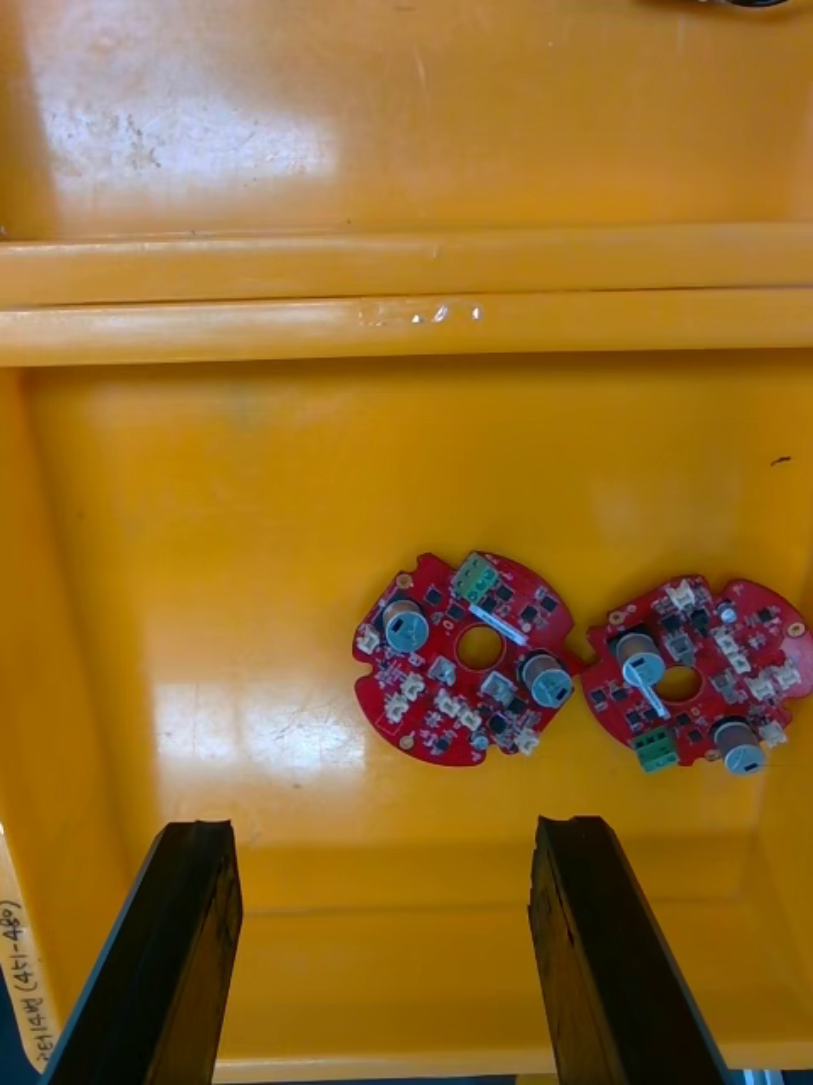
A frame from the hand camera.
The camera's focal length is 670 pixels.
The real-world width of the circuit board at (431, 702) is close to 9 centimeters.
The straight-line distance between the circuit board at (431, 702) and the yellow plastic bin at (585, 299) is 17 centimeters.
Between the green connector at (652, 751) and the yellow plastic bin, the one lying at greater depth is the green connector.
